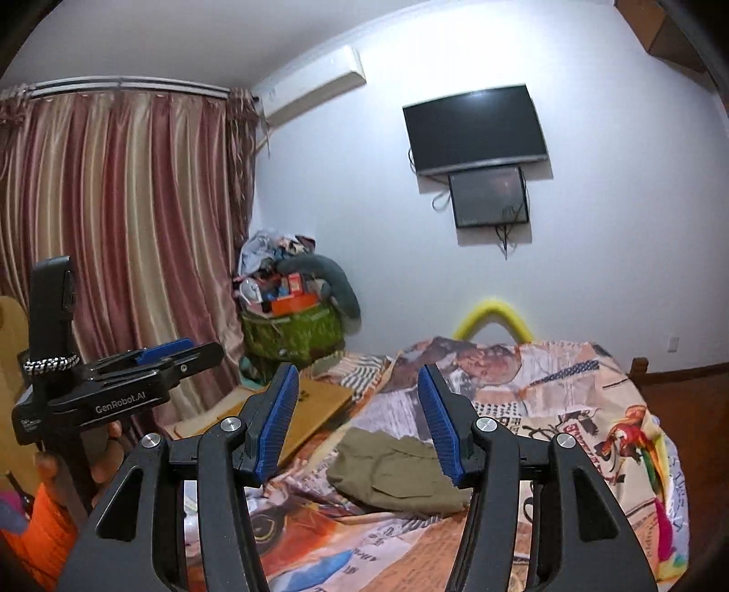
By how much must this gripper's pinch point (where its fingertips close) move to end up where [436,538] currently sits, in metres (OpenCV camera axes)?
(0.122, 0.327, 0.176)

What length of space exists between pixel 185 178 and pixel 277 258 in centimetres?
90.8

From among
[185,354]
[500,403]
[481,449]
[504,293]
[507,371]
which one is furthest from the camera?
[504,293]

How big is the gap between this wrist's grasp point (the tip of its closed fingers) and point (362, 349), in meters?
1.879

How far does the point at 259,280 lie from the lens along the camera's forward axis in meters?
1.958

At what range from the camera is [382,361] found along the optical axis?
1.148 metres

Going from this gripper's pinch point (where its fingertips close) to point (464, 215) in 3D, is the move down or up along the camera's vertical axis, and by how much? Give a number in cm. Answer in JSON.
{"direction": "up", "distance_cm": 48.2}

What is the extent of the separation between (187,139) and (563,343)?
2.412 m

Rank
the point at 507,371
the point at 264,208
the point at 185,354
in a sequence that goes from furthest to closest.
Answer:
the point at 264,208 > the point at 507,371 > the point at 185,354

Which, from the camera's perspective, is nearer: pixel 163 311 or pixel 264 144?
pixel 163 311

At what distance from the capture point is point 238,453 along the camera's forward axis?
0.226 feet

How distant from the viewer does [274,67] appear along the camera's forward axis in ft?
5.140

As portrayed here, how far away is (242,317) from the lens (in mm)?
1887

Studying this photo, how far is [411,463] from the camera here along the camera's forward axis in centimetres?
46.7

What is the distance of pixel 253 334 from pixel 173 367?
1.801 meters

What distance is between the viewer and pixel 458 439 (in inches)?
2.85

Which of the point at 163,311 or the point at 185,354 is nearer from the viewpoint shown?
the point at 185,354

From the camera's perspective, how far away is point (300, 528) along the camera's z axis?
372 millimetres

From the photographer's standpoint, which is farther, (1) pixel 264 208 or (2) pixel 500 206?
(1) pixel 264 208

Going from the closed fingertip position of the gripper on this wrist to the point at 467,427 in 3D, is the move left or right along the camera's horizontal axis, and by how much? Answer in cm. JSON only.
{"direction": "right", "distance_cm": 3.3}

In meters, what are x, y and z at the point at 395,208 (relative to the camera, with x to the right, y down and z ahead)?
(0.230, -0.548, 1.591)

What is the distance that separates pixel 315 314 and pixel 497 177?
4.295ft

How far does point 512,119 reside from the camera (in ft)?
3.397

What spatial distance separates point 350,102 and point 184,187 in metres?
1.260

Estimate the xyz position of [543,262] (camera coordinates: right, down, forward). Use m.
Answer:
(0.976, -0.208, 1.227)

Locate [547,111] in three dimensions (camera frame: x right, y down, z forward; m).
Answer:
(1.001, -0.997, 0.958)

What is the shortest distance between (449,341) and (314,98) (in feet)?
5.894
